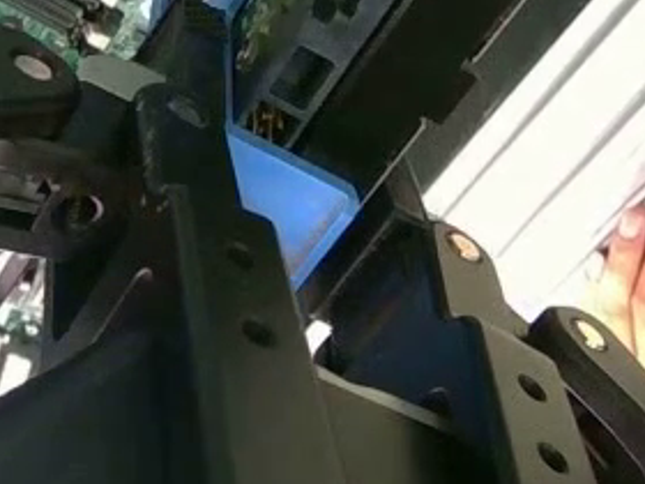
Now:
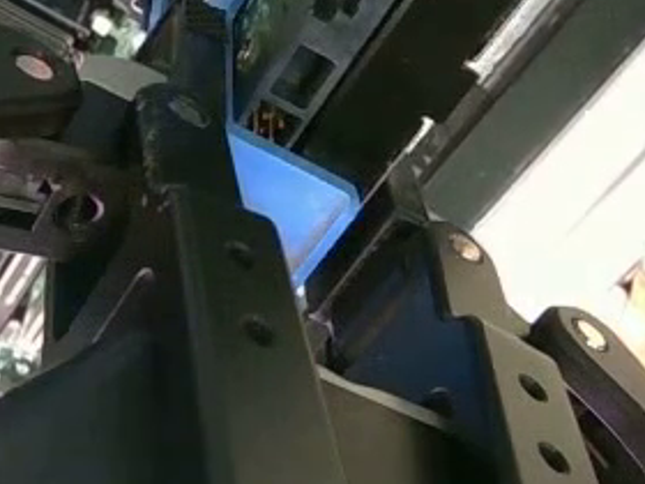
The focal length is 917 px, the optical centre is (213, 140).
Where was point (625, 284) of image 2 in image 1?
[603, 250]
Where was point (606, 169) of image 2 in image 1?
[585, 138]
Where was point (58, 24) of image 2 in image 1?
out of view
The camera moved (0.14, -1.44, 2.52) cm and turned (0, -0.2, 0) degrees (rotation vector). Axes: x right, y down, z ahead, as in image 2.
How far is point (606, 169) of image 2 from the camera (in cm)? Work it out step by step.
In image 1: (585, 138)
Lens distortion: small
Corrected for the turn = (585, 138) rotated by (0, 0.2, 0) degrees = (589, 138)
Shift in y = 138 - 169 = -31 px
Pixels from centre = 138 - 140 = -2 px
Depth = (focal length × move down - pixels from centre × move ahead) / shift = (917 × (-1.44) - (-2) × 2.52) / (-31) = (-1320.48 - (-5.04)) / (-31) = -1315.44 / (-31) = 42.4 cm
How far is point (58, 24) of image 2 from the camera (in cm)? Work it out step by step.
In image 1: out of view, so can't triangulate
Estimated depth ≈ 36.5 cm
